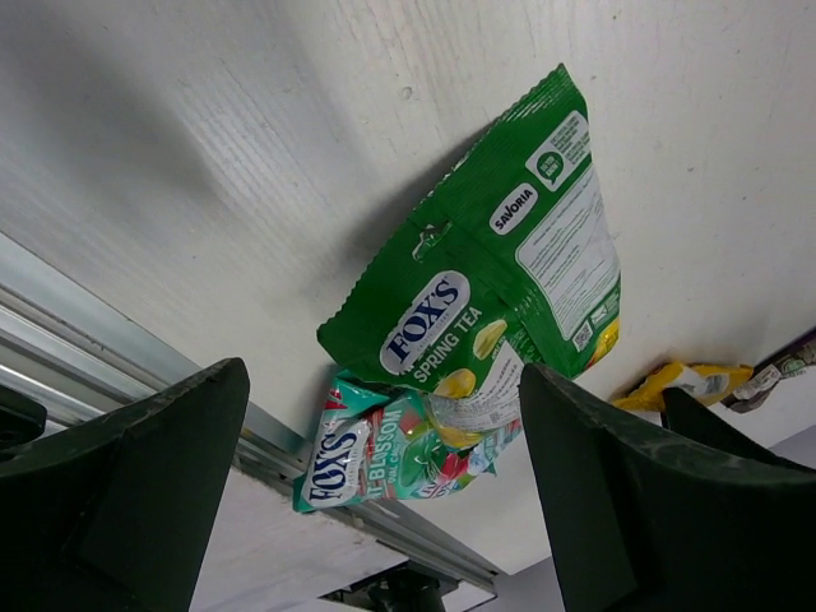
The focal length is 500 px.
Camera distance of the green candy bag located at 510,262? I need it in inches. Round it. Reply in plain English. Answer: Maybe 7 inches.
